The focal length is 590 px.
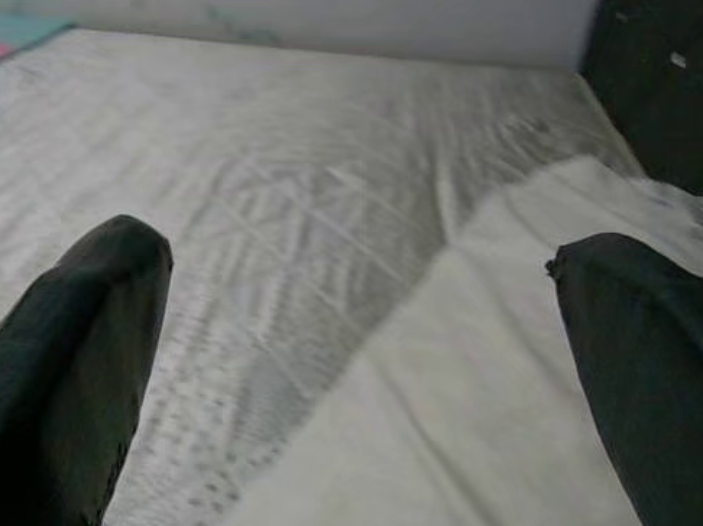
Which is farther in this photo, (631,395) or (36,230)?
(36,230)

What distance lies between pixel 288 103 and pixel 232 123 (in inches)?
5.34

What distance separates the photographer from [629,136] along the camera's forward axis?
1014 mm

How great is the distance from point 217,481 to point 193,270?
0.274 metres

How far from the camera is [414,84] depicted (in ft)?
3.906

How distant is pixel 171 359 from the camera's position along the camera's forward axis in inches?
22.60

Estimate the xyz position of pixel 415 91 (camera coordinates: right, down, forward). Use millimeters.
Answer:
(129, -341, 1163)

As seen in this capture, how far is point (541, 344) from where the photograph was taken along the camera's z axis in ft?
1.330

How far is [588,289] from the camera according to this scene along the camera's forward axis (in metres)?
0.095

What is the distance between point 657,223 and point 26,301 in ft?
1.861

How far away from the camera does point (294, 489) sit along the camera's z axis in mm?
370

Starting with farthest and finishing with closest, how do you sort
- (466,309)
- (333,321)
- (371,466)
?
(333,321)
(466,309)
(371,466)

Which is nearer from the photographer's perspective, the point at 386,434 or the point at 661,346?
the point at 661,346

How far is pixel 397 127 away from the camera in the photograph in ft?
3.372

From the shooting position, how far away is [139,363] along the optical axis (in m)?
0.086

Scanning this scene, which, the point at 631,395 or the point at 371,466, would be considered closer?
the point at 631,395

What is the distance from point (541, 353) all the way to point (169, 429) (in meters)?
0.315

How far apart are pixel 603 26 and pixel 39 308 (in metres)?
1.313

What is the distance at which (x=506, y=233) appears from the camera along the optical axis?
1.755 feet

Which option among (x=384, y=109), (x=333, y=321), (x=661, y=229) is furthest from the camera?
(x=384, y=109)

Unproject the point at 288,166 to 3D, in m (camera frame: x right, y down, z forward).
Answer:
(-0.096, -0.147, 0.892)

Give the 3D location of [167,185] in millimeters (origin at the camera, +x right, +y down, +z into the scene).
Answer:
(-263, -110, 823)

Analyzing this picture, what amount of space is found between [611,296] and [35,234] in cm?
76.0
